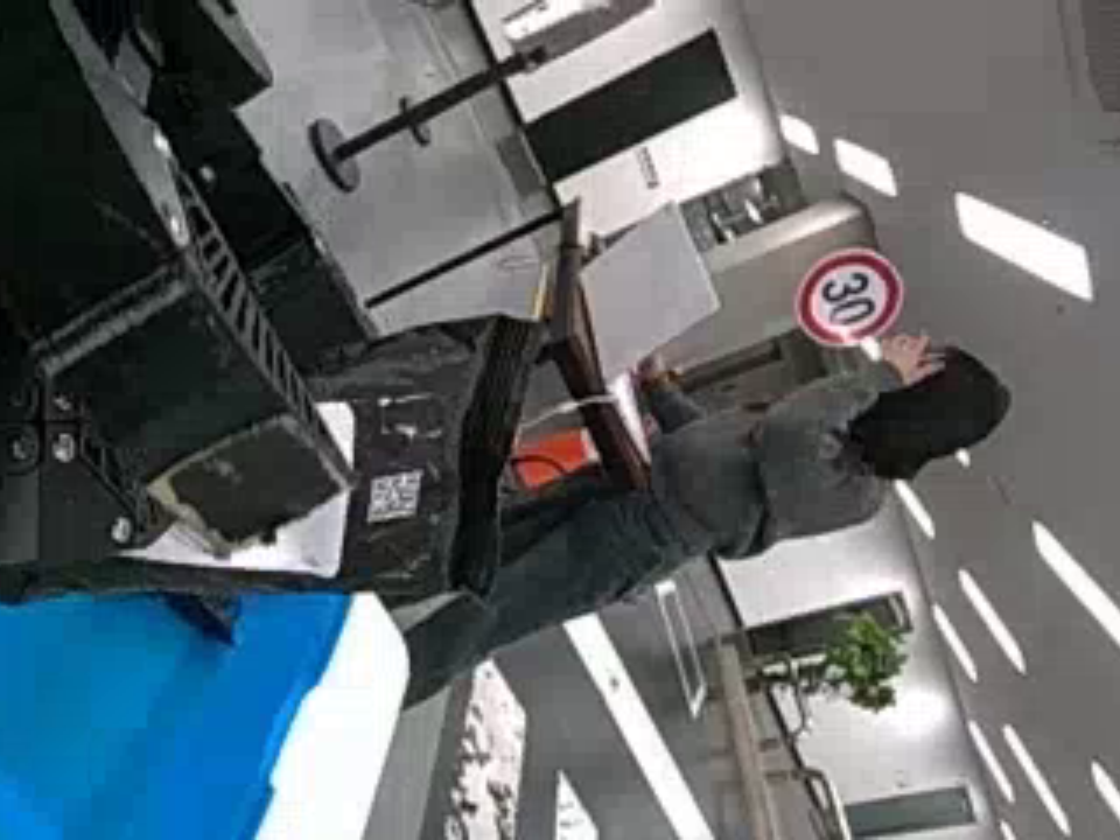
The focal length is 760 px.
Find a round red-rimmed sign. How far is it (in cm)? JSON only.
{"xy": [852, 295], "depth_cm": 343.0}
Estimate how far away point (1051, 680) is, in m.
5.222
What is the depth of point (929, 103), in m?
4.112
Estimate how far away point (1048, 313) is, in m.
3.727
